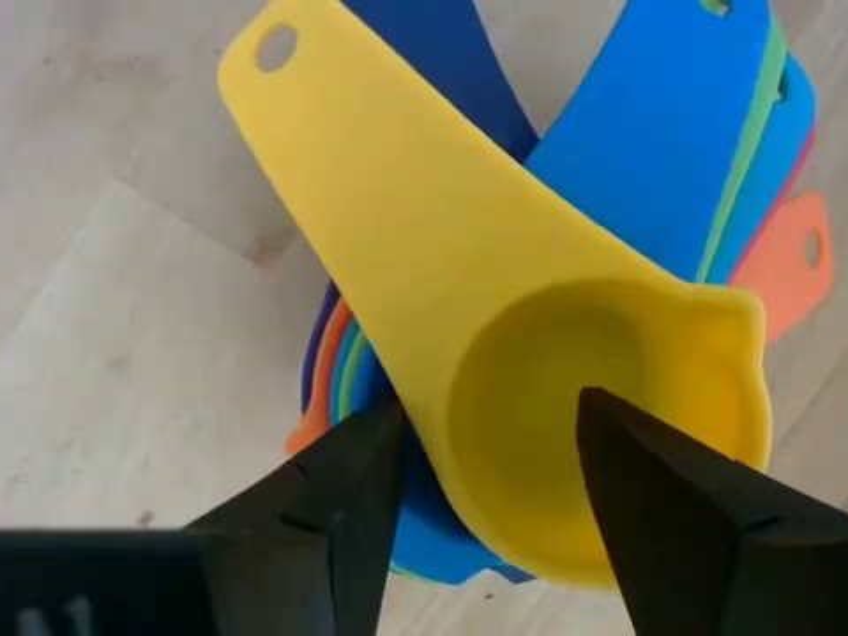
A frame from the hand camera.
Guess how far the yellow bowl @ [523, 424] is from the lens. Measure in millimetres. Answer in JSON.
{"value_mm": 106}

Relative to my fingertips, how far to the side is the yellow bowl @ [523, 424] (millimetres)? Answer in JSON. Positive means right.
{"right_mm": 5}

